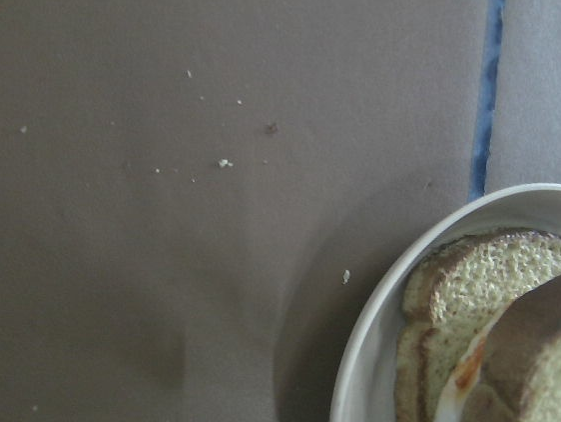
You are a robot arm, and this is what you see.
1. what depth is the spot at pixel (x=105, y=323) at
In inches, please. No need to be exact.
That's 7in.
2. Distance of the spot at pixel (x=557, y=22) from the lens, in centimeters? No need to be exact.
24cm, roughly.
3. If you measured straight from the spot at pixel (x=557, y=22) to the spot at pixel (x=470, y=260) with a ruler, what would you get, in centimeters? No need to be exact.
The distance is about 14cm.
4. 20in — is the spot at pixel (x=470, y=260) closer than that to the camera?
yes
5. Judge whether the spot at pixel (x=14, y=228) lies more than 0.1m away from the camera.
yes
